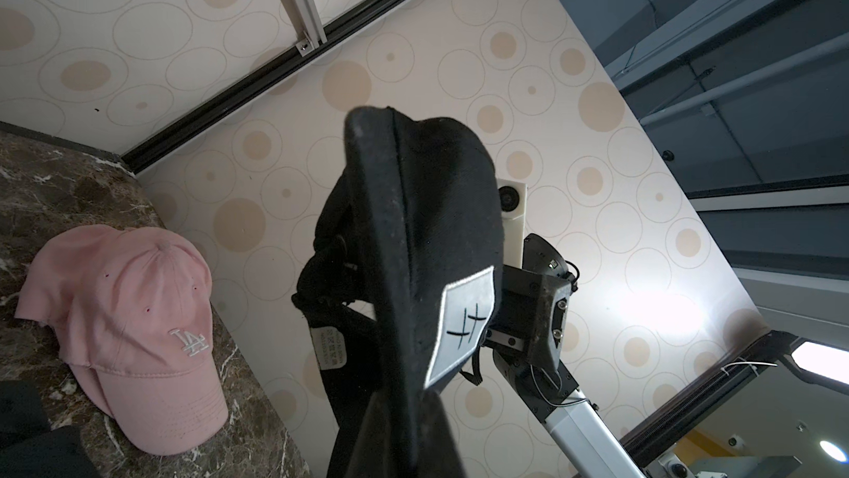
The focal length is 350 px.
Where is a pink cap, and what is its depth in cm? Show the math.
Pixel: (117, 288)
Endpoints: (62, 234), (227, 416)
Span in pixels = sqrt((227 - 62)^2 + (416 - 234)^2) = 246 px
True span ≈ 27.8 cm
Distance from the camera = focal length * true span / span in pixels = 350 * 27.8 / 246 = 39.6 cm
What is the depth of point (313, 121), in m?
0.745
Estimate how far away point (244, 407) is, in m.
0.563
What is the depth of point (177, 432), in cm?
37.6
